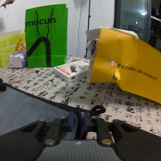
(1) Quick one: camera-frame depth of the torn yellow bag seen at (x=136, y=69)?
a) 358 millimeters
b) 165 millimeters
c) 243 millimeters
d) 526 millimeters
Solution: b
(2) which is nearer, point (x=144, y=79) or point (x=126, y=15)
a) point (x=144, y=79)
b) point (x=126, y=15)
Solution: a
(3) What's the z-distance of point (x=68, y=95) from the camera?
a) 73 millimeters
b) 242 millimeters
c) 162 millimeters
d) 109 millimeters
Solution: b
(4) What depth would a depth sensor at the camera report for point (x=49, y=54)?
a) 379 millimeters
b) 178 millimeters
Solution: a
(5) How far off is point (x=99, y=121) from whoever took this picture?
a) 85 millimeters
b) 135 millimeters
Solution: a
